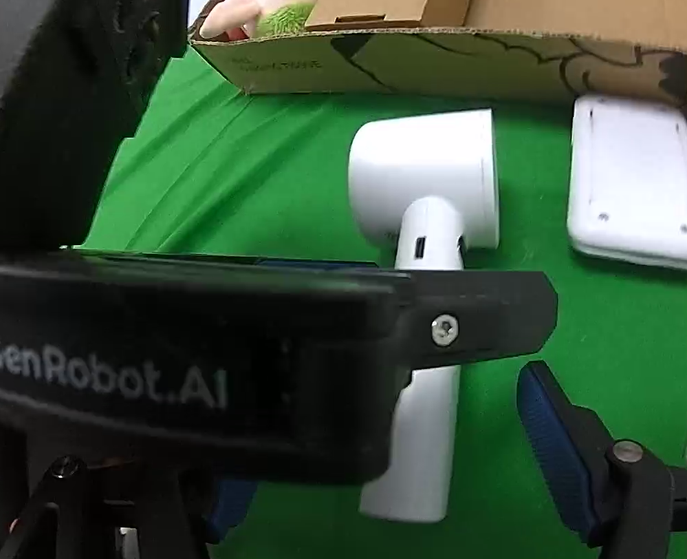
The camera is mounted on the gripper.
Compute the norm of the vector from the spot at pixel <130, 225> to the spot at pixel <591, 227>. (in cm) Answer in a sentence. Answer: The 3D distance between the spot at pixel <130, 225> and the spot at pixel <591, 227> comes to 30.0 cm.
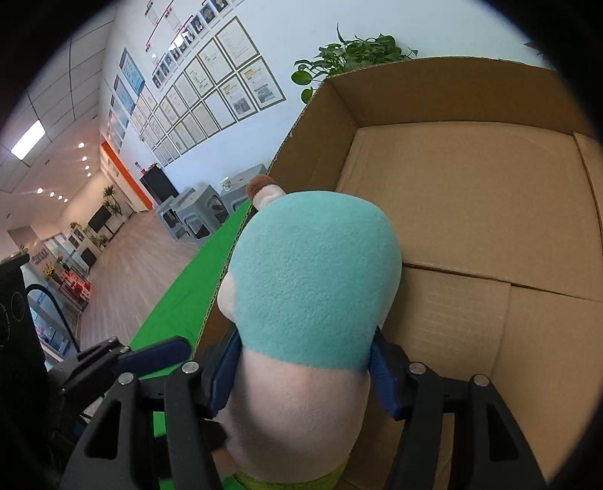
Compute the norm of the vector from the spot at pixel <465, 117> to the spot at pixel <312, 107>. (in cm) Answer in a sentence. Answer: The 3D distance between the spot at pixel <465, 117> and the spot at pixel <312, 107> comes to 16.8 cm.
